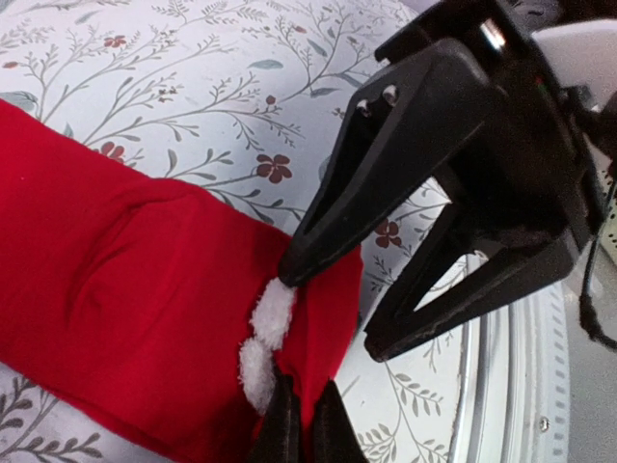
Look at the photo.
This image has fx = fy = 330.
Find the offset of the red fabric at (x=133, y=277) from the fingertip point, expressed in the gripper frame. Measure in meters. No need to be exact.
0.06 to the left, 0.03 up, 0.02 forward

